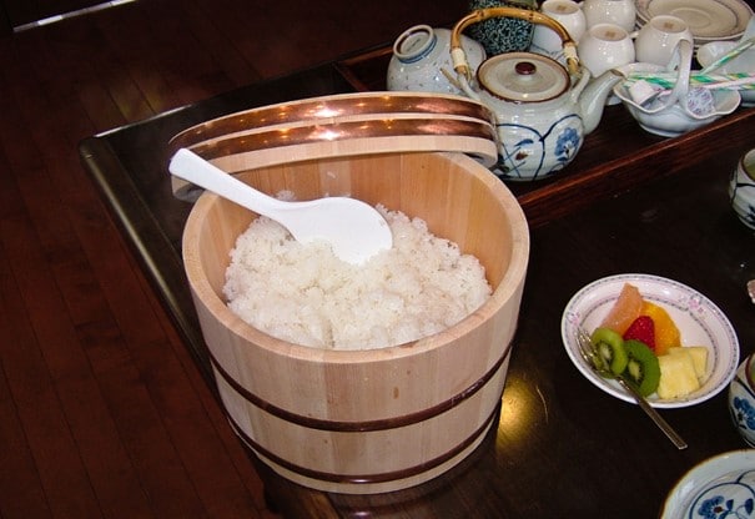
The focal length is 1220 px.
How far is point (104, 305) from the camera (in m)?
1.728
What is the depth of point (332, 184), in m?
1.034
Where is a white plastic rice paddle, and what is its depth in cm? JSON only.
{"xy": [298, 218], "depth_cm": 100.2}
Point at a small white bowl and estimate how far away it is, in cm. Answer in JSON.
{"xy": [683, 315], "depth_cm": 105.6}
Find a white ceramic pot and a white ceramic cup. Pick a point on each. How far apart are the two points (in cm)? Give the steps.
White ceramic pot: at (427, 60), depth ≈ 122.7 cm
White ceramic cup: at (660, 39), depth ≈ 128.7 cm
Gap across the image ≈ 25.1 cm
Depth gap = 128.7 - 122.7 = 6.0 cm
Total distance = √(gap across the image² + depth gap²) = √(25.1² + 6.0²) = 25.8 cm
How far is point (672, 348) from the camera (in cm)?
102.3
